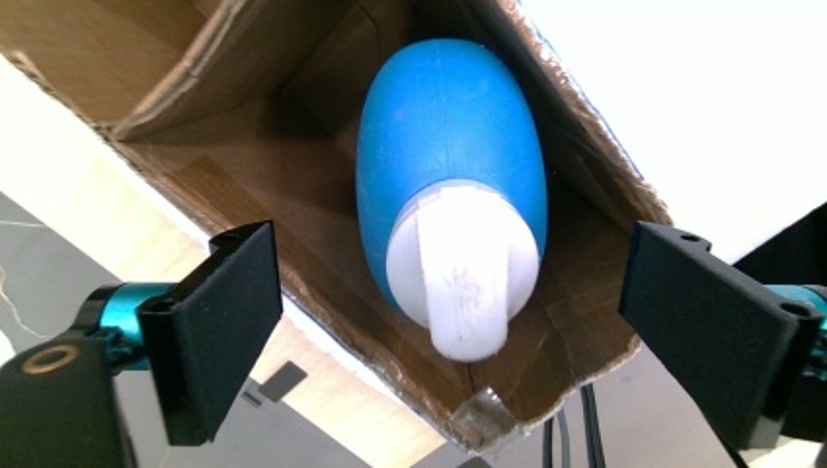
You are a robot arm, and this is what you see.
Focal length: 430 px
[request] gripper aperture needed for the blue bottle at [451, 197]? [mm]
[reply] 51 millimetres
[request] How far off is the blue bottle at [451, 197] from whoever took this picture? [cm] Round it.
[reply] 9 centimetres
